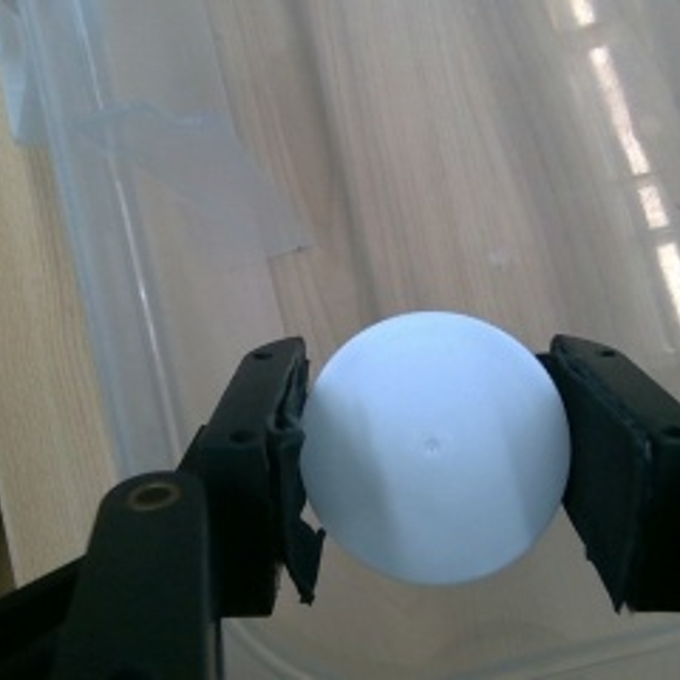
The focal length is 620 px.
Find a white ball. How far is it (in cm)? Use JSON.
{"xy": [432, 417], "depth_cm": 7.8}
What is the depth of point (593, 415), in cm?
7.9
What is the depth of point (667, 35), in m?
0.185
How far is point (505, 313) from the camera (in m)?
0.184
